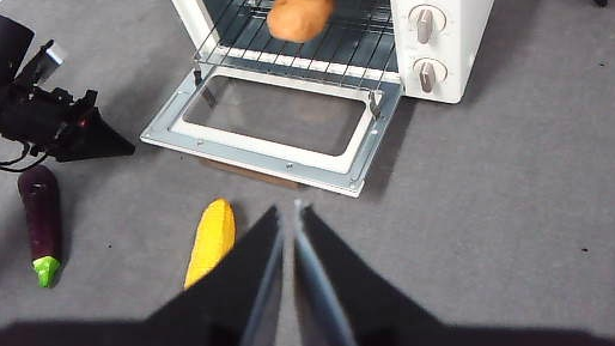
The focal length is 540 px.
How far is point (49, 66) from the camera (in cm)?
62.8
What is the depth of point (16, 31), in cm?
58.4
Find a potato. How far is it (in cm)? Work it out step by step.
Pixel: (300, 10)
Edge pixels: (276, 0), (326, 25)
Apparent size = sqrt((326 - 276)^2 + (25 - 0)^2) = 56 px
Physical size: about 6.6 cm
Distance = focal length * physical size / apparent size = 540 * 6.6 / 56 = 63.6 cm
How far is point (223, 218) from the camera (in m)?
0.59
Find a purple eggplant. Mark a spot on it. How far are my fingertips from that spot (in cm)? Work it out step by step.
Where the fingertips would meet: at (293, 217), depth: about 13.4 cm
Purple eggplant: at (42, 217), depth: about 64.5 cm
Ahead = object depth - fingertip depth = 64.5 - 13.4 = 51.1 cm
Right of the fingertips: about -30.0 cm
Down from the fingertips: about 9.8 cm
Distance = sqrt(ahead^2 + right^2 + down^2) = sqrt(51.1^2 + (-30.0)^2 + 9.8^2) = 60.1 cm
